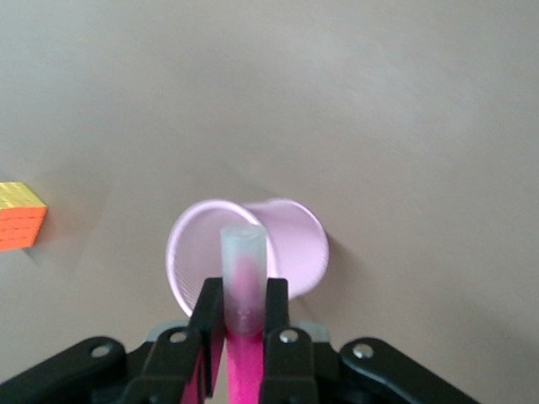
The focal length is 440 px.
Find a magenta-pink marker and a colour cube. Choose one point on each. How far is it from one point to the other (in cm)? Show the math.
Magenta-pink marker: pixel (245, 270), depth ≈ 14.1 cm
Colour cube: pixel (3, 215), depth ≈ 49.1 cm
Gap across the image ≈ 29.5 cm
Depth gap = 49.1 - 14.1 = 35.0 cm
Straight-line distance = √(gap across the image² + depth gap²) = √(29.5² + 35.0²) = 45.8 cm
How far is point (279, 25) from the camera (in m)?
0.391
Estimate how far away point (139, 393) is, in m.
0.089
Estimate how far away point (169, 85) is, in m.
0.450
